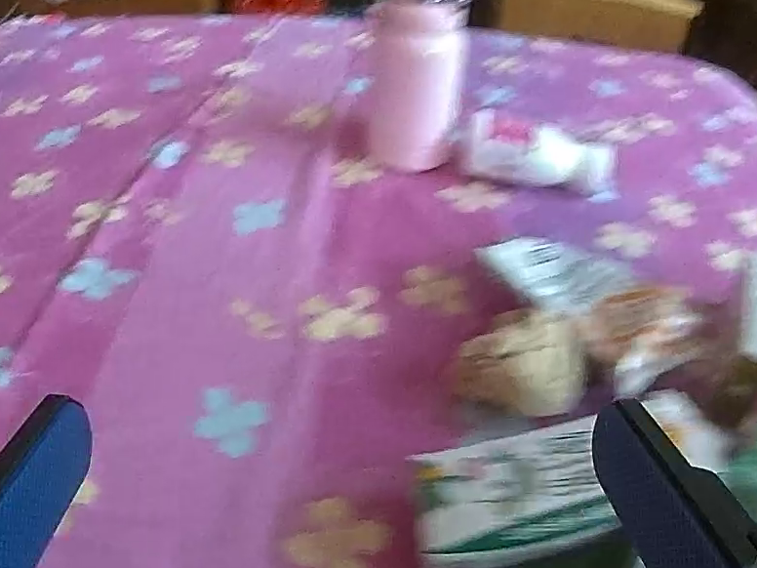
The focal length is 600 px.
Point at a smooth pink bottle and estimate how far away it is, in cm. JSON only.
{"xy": [423, 16], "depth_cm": 38.3}
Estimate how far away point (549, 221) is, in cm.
41.0
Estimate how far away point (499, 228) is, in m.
0.401
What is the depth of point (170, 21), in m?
0.738
